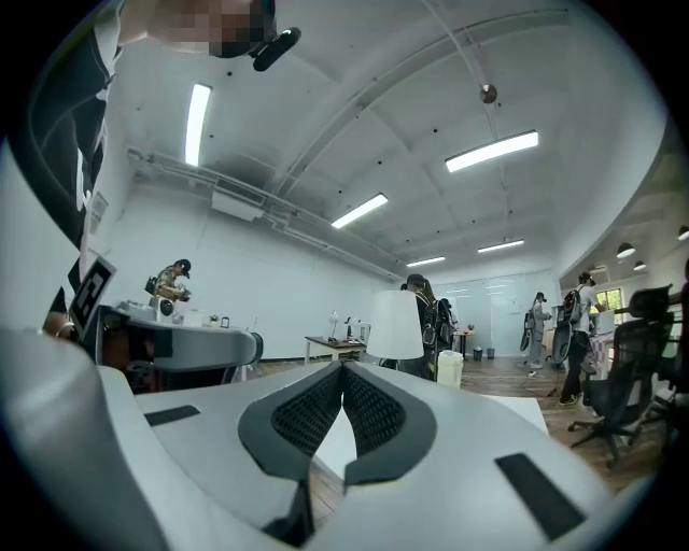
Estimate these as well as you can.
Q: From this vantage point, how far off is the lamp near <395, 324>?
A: Approx. 0.4 metres
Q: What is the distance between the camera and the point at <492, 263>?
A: Approx. 3.9 metres
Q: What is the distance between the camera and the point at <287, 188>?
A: Approx. 2.9 metres
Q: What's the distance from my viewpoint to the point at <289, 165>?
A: Approx. 2.3 metres
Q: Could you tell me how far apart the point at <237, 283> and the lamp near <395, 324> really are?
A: Approx. 3.3 metres
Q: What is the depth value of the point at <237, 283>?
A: Approx. 2.8 metres
